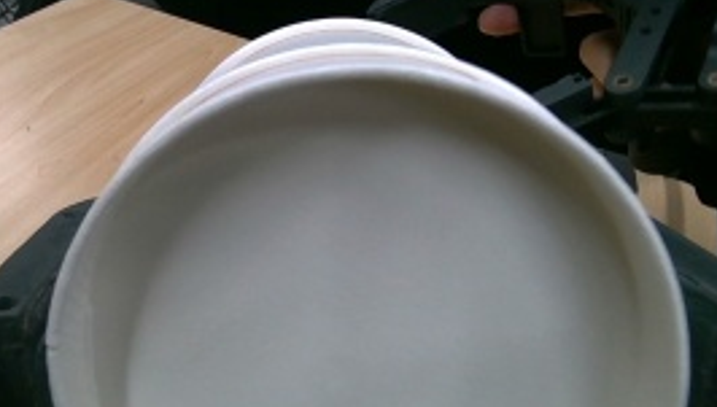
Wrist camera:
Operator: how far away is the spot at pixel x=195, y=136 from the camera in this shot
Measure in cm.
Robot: It's roughly 6.4cm from the lens.
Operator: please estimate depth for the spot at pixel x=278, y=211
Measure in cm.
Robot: The camera is 6.9cm from the spot at pixel x=278, y=211.
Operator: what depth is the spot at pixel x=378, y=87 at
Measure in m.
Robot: Roughly 0.066m from the viewpoint.
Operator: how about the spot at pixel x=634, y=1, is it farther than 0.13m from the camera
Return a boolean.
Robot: true
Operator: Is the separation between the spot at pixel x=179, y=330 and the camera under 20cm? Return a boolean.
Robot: true
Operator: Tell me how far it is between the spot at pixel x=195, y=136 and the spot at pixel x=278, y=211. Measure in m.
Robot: Somewhere around 0.013m.
